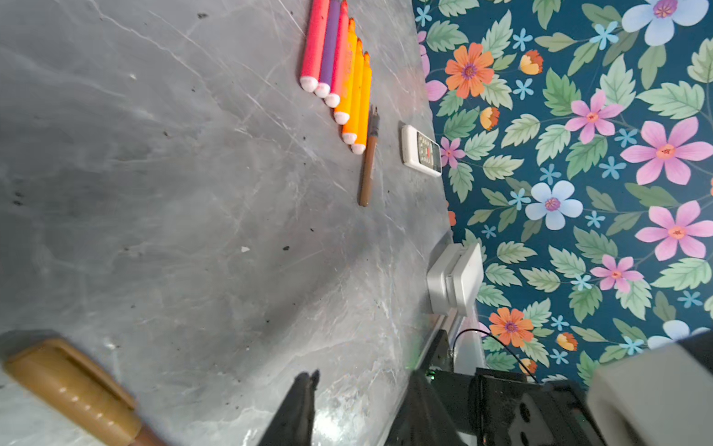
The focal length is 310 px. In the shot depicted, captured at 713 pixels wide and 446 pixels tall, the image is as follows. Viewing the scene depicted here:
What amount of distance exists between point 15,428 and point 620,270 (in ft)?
2.403

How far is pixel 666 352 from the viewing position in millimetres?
68

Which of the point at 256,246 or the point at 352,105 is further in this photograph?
the point at 352,105

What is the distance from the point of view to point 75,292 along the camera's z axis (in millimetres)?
138

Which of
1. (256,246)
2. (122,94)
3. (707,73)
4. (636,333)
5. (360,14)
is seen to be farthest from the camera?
(636,333)

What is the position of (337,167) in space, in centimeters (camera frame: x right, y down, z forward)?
(-1.9, -5.2, 30.6)

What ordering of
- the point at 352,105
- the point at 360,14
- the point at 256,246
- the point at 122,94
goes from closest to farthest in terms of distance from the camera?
1. the point at 122,94
2. the point at 256,246
3. the point at 352,105
4. the point at 360,14

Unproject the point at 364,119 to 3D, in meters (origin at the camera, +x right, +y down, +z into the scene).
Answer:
(0.009, -0.105, 0.328)

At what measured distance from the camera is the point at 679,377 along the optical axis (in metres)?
0.064

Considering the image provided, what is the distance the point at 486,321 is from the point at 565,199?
1.022 feet

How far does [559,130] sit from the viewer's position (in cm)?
52.0

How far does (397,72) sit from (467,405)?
1.400ft

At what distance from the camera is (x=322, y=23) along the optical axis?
279mm

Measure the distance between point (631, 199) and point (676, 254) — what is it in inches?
4.30

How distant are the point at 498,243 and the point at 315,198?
1.634ft

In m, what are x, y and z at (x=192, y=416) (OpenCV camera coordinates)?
(-0.090, 0.099, 0.174)

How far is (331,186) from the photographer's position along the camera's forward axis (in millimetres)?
296

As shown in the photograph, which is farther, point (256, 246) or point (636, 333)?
point (636, 333)

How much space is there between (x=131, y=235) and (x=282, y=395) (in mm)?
144

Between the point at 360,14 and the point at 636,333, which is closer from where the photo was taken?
the point at 360,14

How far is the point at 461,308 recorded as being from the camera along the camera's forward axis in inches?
18.54

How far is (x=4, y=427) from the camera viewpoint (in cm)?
12.0

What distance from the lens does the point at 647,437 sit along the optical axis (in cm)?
6.6
